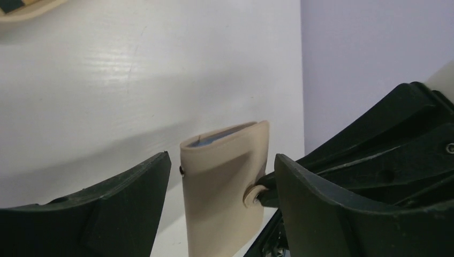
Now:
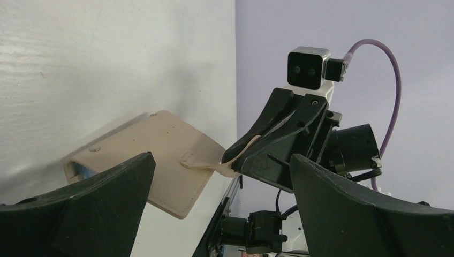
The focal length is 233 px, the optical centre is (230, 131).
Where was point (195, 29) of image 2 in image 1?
[243, 37]
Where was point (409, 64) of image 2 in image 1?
out of view
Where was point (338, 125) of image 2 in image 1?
moved
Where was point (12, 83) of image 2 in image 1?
[63, 124]
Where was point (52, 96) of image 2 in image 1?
[95, 129]
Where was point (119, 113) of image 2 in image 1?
[156, 133]
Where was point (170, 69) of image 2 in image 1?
[213, 83]
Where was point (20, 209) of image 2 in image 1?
on the gripper
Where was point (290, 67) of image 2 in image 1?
moved
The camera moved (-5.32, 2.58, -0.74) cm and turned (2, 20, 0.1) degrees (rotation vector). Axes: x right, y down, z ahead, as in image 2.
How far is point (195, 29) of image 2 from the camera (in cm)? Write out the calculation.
Same point in image 1: (243, 37)
Lens distortion: small
With the camera's turn undone = (243, 37) rotated by (-2, -20, -0.1) degrees = (160, 43)
Shift in x = 160 - 195 = -35 px
Pixels from centre = 160 - 230 = -70 px
Depth = (focal length * move right - pixels from centre * move ahead) / shift = (233 * (-5.32) - (-70) * (-0.74)) / (-35) = (-1239.56 - 51.8) / (-35) = -1291.36 / (-35) = 36.9 cm
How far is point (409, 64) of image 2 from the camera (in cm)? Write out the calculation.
Same point in image 1: out of view, so can't triangulate
Depth by eye: about 65.3 cm
